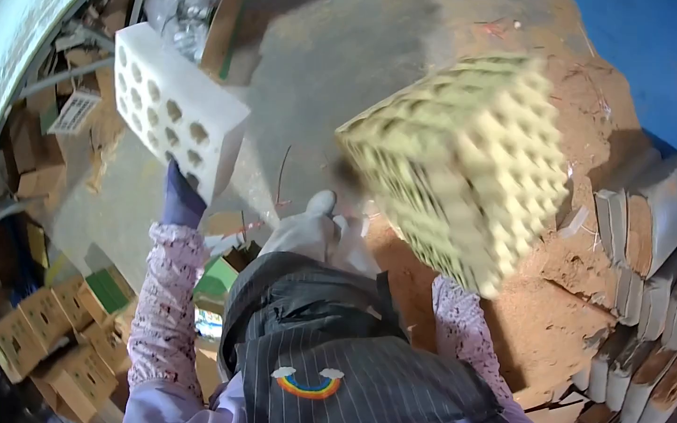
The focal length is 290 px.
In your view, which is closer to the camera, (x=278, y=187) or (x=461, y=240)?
(x=461, y=240)

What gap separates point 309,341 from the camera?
353 mm

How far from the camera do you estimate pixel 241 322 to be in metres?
0.43

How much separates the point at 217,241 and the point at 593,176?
7.011 ft

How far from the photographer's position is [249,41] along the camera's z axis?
1149 millimetres

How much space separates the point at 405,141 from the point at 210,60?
3.358 feet

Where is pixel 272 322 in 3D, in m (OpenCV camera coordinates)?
(-0.100, 0.167, 0.404)

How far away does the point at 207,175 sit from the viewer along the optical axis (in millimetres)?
378

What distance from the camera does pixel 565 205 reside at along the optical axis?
137.9 cm

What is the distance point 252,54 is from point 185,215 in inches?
42.85

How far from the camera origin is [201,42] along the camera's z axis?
85.2cm

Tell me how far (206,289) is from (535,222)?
0.99 metres

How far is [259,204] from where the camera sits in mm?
1312

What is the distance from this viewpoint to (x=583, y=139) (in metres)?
1.23

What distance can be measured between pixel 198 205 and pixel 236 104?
0.19 metres

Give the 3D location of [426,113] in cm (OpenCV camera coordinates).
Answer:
(10.9, -12.1, 33.2)

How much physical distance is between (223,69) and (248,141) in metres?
0.37

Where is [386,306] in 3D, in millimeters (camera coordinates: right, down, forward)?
(81, 170, 489)

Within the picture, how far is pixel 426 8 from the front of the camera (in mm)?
1135
